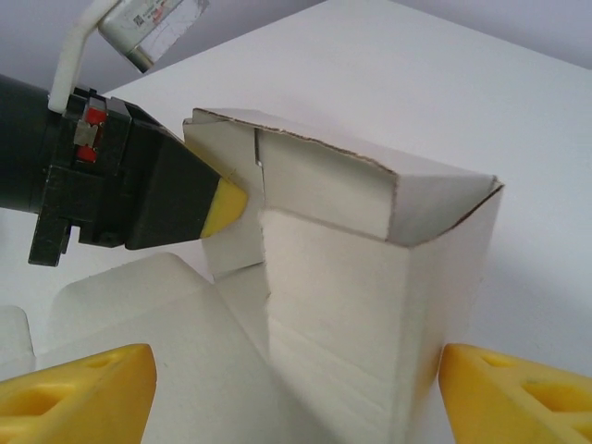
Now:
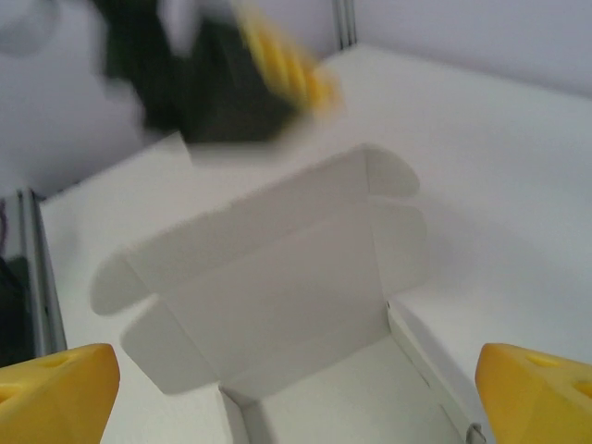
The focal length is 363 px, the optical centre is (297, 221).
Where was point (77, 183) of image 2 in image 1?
hidden
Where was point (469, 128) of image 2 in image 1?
[484, 102]
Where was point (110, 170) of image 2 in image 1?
hidden
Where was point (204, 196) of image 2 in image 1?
hidden
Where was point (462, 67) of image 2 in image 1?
[474, 29]
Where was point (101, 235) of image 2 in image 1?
hidden
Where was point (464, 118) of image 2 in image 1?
[478, 90]
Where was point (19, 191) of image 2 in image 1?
out of view
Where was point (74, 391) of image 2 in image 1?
on the gripper
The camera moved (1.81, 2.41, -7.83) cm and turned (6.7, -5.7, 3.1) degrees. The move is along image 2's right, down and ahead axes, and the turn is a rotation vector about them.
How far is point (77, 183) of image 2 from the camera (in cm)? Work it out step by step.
In image 1: hidden, so can't triangulate
Depth by eye ≈ 68.0 cm
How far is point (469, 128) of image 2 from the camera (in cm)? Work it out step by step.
In image 1: (484, 102)
Lens distortion: small
With the camera's turn undone = (484, 102) rotated by (-6.7, 5.7, -3.1) degrees = (519, 131)
Shift in x = 519 - 469 = 50 px
Pixels from centre = 519 - 297 = 222 px
Depth = (focal length × move right - pixels from centre × move ahead) / shift = (363 × 1.81 - 222 × (-7.83)) / 50 = (657.03 - (-1738.26)) / 50 = 2395.29 / 50 = 47.9 cm
